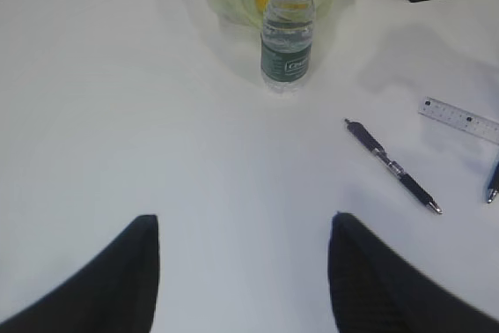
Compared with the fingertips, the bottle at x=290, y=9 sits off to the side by 53mm to the right.
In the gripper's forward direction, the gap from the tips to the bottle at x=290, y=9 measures 363mm.
